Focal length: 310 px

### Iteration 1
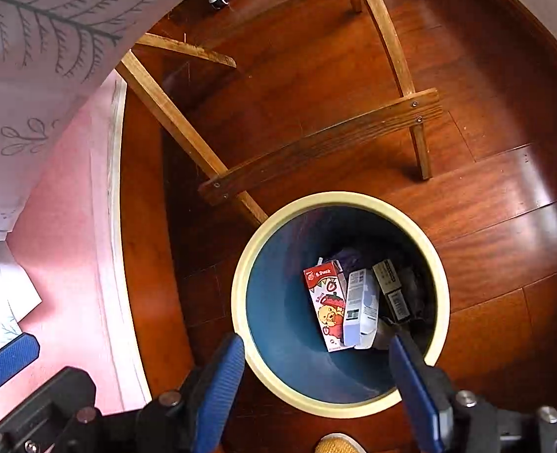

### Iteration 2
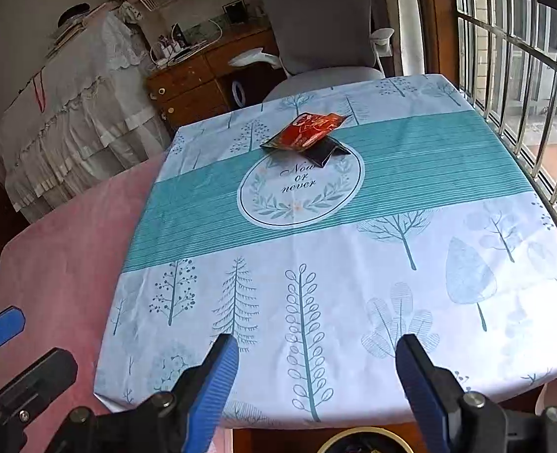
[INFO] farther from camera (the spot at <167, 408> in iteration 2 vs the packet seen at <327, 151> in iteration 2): the packet seen at <327, 151> in iteration 2
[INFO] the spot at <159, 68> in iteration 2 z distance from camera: 1360 mm
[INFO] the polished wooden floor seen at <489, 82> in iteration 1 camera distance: 462 mm
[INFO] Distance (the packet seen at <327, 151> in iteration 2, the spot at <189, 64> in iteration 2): 1213 mm
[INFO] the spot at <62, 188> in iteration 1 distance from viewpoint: 362 mm
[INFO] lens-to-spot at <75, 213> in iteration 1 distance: 373 mm
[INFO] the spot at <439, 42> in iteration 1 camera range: 526 mm
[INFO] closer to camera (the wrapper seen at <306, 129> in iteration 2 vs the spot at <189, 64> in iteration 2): the wrapper seen at <306, 129> in iteration 2
